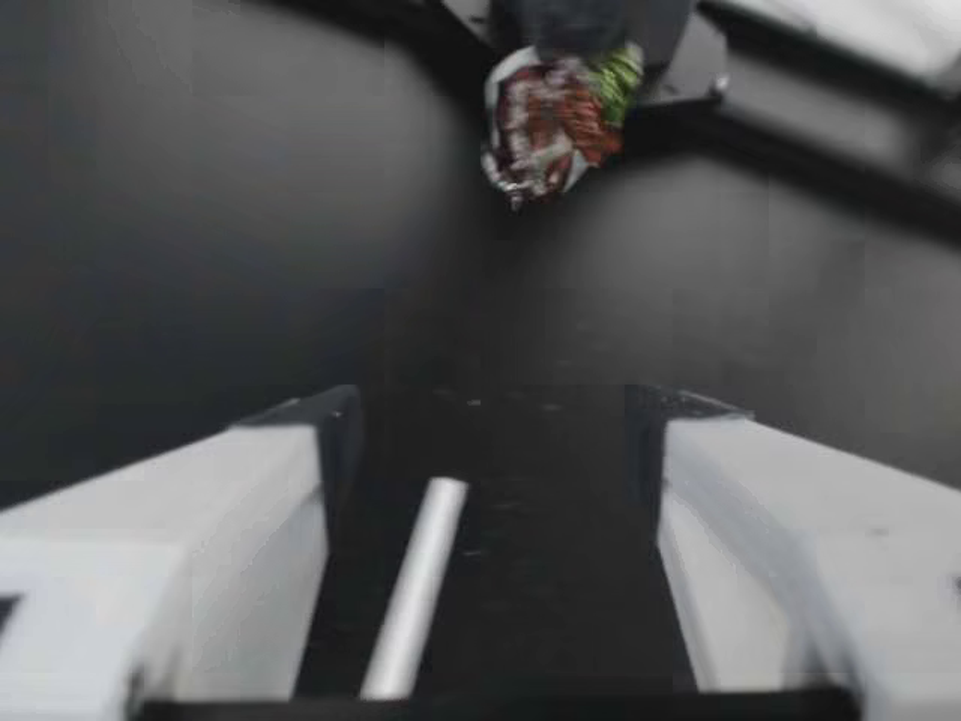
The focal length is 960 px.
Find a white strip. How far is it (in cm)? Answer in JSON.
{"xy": [418, 577], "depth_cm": 33.1}
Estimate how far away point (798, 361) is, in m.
0.48
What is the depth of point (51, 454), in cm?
32.4
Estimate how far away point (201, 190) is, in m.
0.44
